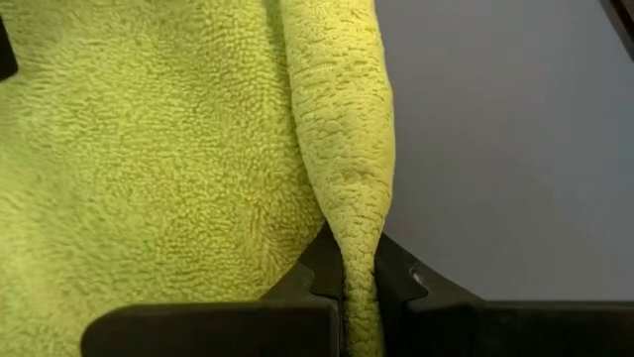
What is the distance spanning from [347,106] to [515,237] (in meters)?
0.110

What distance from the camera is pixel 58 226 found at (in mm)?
100

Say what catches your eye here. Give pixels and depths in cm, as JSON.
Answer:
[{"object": "towel", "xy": [357, 238], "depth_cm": 9.0}]

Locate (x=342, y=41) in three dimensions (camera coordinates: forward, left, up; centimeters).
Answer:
(10.5, -0.7, 4.6)

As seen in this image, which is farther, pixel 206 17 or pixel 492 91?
pixel 492 91

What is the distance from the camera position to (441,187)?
0.485 feet

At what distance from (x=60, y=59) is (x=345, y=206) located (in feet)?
0.358

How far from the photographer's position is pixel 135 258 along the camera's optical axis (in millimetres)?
102

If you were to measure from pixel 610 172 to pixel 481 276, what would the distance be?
0.300ft

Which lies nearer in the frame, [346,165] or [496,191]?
[346,165]

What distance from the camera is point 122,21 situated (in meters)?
0.115

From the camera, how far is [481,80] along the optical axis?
16.1 cm

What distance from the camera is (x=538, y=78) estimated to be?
16.6 centimetres

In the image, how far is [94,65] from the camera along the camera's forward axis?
0.361ft

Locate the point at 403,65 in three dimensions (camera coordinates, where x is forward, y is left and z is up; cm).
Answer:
(15.4, -4.0, 5.6)

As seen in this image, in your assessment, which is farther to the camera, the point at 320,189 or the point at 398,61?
the point at 398,61

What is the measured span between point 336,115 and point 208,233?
56 millimetres

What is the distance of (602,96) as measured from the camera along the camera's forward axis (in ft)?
0.554
